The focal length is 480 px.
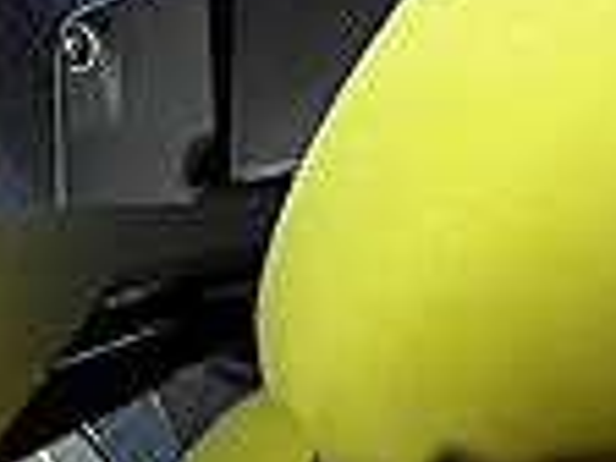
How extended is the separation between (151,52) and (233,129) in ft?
0.423

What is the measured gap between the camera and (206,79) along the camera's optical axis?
1.616 ft

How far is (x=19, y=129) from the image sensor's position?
3.372ft

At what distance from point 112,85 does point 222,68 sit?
5.52 inches

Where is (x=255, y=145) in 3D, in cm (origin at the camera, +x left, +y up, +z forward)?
(5.4, 8.8, 49.7)

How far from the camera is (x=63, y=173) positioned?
58.5cm

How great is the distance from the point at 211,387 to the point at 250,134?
26.3 centimetres

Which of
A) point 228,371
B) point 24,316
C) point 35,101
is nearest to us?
point 24,316

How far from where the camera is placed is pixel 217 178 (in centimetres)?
49.3

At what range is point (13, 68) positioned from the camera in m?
1.012

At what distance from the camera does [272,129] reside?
1.611 ft

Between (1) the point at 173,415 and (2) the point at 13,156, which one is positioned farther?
(2) the point at 13,156

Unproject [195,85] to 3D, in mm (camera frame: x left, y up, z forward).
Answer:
(118, 152, 497)

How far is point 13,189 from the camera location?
1.062m

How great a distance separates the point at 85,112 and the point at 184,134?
15.3 cm

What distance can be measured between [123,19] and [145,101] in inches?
4.05

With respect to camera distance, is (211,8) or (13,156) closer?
(211,8)

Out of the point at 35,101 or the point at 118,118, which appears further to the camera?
the point at 35,101

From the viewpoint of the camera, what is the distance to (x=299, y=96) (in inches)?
18.97

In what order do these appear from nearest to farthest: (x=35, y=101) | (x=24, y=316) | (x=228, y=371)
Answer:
(x=24, y=316) → (x=228, y=371) → (x=35, y=101)

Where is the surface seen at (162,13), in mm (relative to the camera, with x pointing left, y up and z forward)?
(158, 236, 517)

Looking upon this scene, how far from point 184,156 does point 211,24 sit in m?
0.140

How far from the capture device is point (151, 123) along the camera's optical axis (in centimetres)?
52.3
